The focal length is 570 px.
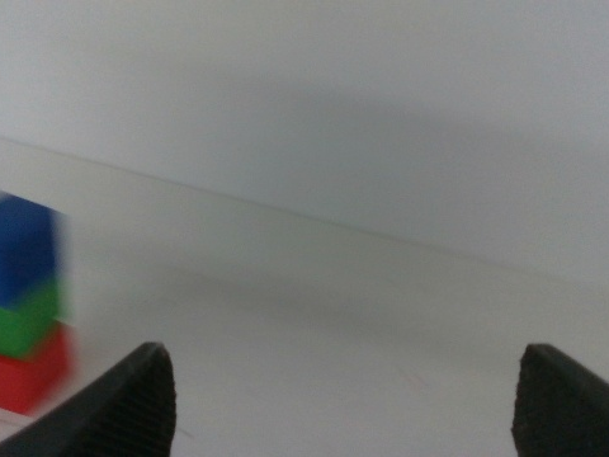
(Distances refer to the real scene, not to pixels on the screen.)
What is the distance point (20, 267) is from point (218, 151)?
350mm

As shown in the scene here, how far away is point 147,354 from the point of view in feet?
0.350

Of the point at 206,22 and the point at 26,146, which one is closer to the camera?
the point at 206,22

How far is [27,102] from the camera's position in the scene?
0.740 metres

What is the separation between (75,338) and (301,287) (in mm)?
214

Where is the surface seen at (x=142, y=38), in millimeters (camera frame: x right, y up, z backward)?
(-183, 214, -654)

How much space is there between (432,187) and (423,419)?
27.7cm

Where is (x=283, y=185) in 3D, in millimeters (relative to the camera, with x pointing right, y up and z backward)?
(-25, 51, -691)

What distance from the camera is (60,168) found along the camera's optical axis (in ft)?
2.394

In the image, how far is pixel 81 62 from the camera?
2.263ft

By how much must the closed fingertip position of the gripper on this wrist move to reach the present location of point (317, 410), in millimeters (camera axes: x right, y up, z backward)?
(2, -109, -327)

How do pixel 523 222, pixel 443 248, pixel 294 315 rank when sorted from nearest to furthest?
pixel 294 315, pixel 523 222, pixel 443 248

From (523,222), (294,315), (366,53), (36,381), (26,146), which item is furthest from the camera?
(26,146)

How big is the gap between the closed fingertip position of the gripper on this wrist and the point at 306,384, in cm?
36.3

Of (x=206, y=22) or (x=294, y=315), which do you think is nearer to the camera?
(x=294, y=315)

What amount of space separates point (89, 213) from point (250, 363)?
0.288m

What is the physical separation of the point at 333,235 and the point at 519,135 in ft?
0.750

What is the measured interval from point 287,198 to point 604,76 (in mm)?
358

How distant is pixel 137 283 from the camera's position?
0.555 metres

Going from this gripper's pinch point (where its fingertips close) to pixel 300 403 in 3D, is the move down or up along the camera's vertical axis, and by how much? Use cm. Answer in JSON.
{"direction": "down", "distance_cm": 10.4}

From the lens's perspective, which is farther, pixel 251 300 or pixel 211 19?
pixel 211 19

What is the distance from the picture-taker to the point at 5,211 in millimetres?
381

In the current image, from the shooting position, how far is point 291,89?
0.631 m

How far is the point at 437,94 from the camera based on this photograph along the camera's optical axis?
0.589 meters

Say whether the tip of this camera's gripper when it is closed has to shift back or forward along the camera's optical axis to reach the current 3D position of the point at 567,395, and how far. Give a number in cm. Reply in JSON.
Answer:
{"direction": "back", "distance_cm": 2.1}

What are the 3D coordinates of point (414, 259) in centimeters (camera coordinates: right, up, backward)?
(12.4, -3.5, -64.7)

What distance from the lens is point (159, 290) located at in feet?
1.808
